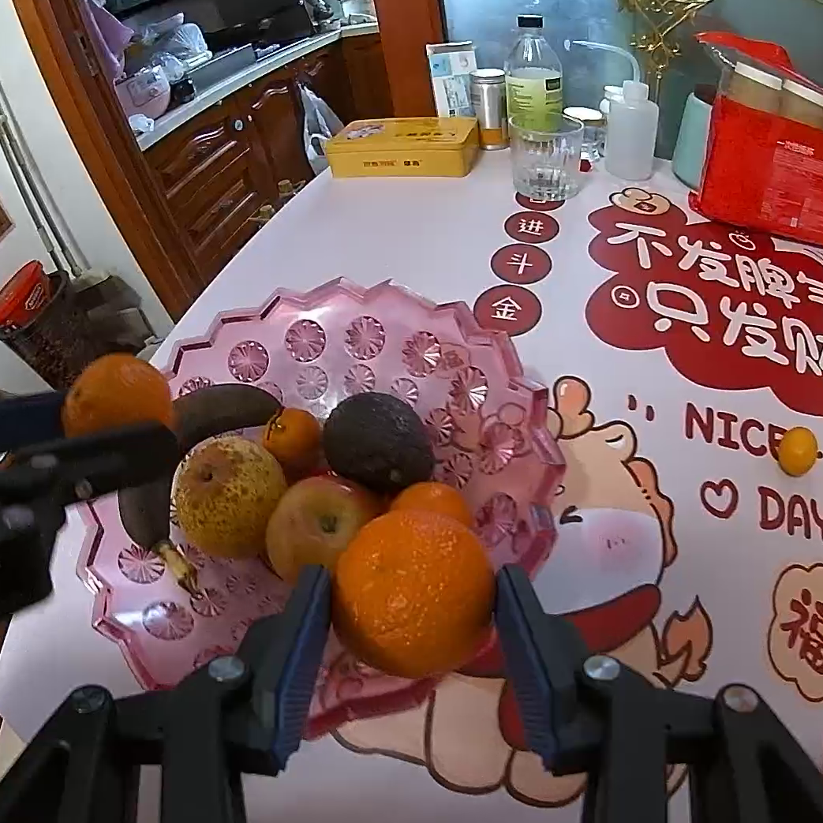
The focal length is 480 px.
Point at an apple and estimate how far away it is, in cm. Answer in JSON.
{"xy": [316, 529], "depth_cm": 23.0}
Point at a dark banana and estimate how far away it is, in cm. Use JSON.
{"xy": [222, 412], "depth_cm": 29.2}
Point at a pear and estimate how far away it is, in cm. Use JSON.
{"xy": [226, 495], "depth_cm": 24.2}
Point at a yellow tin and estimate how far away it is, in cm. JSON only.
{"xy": [402, 147], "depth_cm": 50.0}
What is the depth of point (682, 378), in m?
0.319
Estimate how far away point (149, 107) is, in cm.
91.2
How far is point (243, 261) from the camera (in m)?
0.473
